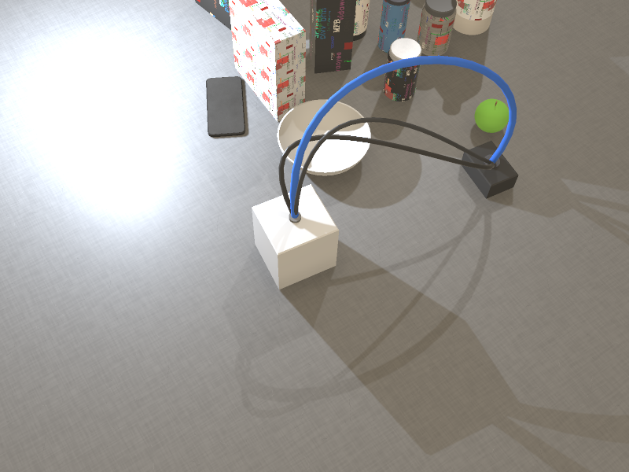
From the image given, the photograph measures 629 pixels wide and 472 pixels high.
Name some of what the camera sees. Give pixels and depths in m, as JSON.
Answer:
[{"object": "phone", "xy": [225, 106], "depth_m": 1.450}, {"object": "box", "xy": [270, 53], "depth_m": 1.308}]

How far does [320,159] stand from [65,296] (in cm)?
51.4

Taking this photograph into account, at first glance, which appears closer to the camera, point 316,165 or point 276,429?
point 276,429

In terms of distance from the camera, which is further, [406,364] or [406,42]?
[406,42]

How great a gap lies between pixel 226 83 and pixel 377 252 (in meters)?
0.477

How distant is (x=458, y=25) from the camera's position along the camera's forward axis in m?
1.572

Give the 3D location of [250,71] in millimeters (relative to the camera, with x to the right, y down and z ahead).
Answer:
(-124, -318, 1445)

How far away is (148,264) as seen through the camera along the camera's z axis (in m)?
1.270

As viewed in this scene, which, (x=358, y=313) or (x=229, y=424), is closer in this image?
(x=229, y=424)

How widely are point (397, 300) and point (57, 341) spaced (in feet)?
1.828

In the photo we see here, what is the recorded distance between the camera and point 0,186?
1.349m

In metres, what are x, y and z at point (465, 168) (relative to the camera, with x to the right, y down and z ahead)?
(0.281, -0.125, 1.382)

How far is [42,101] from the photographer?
1457 mm

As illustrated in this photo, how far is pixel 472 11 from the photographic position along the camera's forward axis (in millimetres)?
1527

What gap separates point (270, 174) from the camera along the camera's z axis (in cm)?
137.6

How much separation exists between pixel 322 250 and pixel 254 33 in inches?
16.65

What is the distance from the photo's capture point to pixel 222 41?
1555mm

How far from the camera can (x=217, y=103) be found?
1.453m
